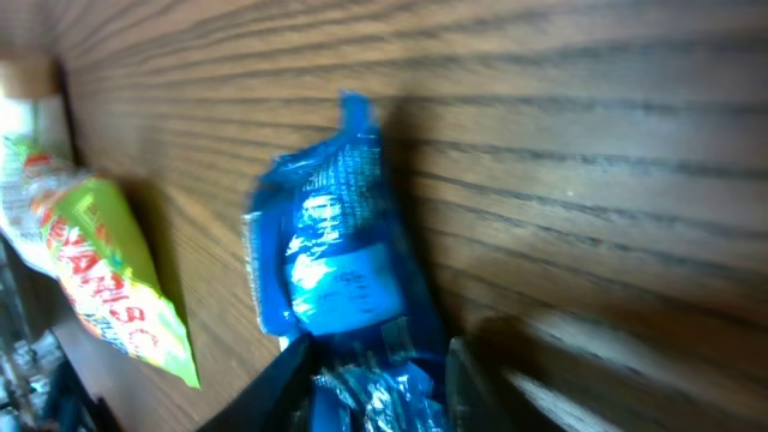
If the gold cap seen at (28, 67) and the Oreo packet seen at (337, 277) were lined up directly in front of the lens without changing how far each is from it, which would be at least partly hidden, the gold cap seen at (28, 67) or the Oreo packet seen at (337, 277)?
the gold cap
Which would a lidar pulse from the camera bounce back from later: the Oreo packet seen at (337, 277) or the gold cap seen at (28, 67)?
the gold cap
If the image is covered over from the top downward, is the gold cap seen at (28, 67) hidden before the Oreo packet seen at (337, 277)?
yes
If I drag the Oreo packet seen at (337, 277) straight toward the gold cap seen at (28, 67), which way does it move in the image, right or left?
left
Compared with panning left, does panning the camera right carry more or less chance of the gold cap seen at (28, 67) blocking the middle of the view?
less
Compared with the Oreo packet seen at (337, 277), does the gold cap seen at (28, 67) have more room between it and the photo's top edge?
no
